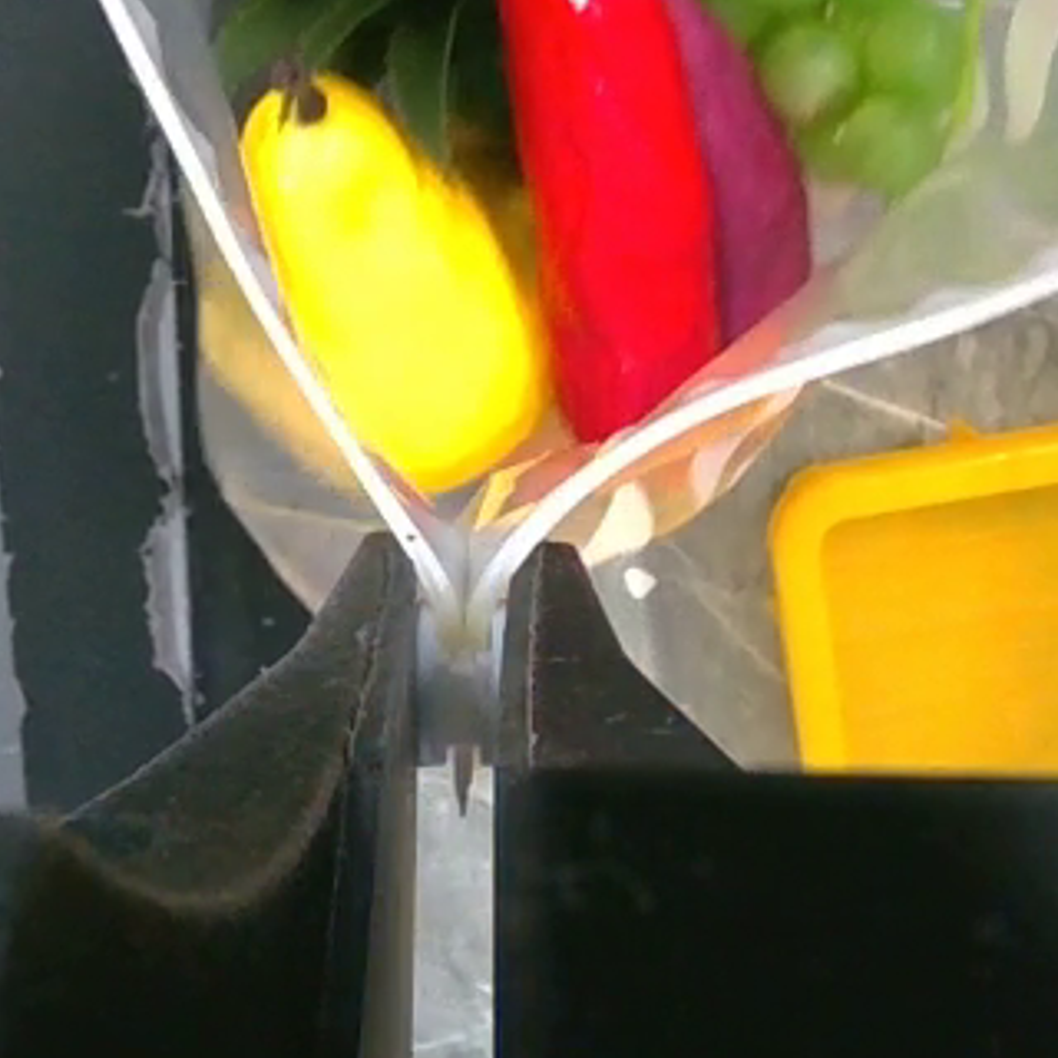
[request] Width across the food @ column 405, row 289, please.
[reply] 39 mm
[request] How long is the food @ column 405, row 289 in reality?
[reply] 76 mm
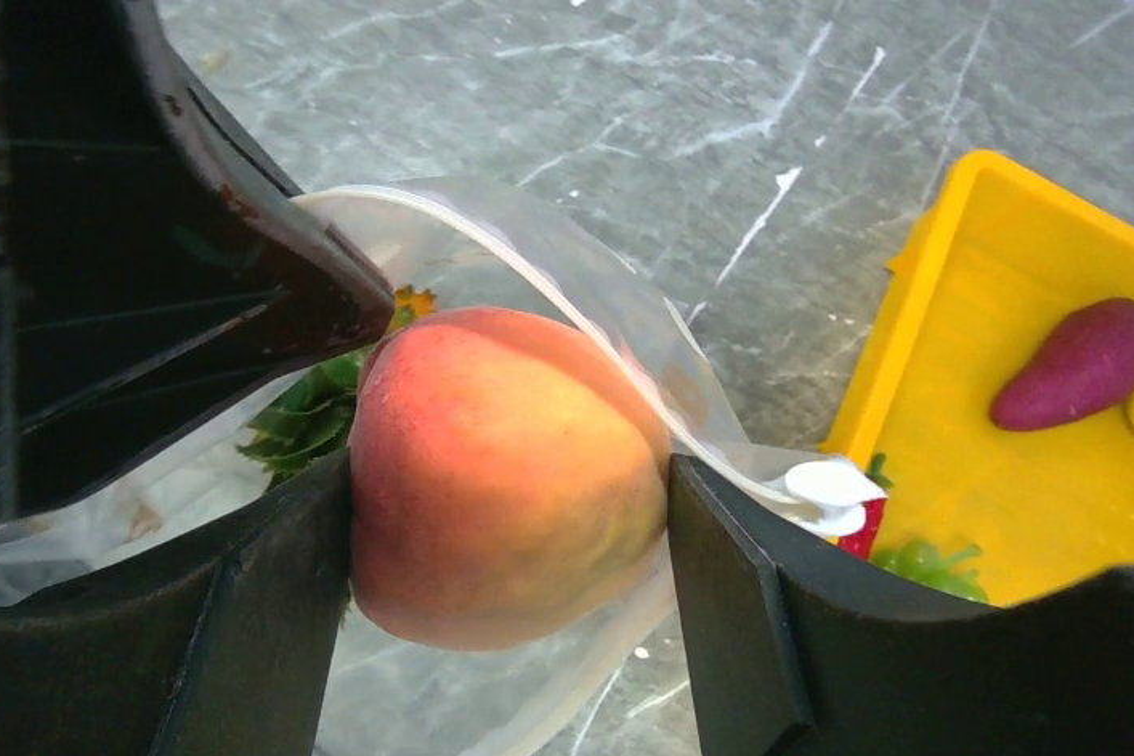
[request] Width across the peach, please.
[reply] 59 mm
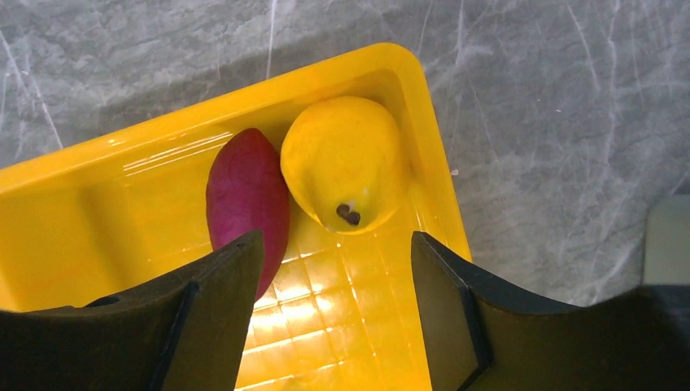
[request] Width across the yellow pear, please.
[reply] 63 mm
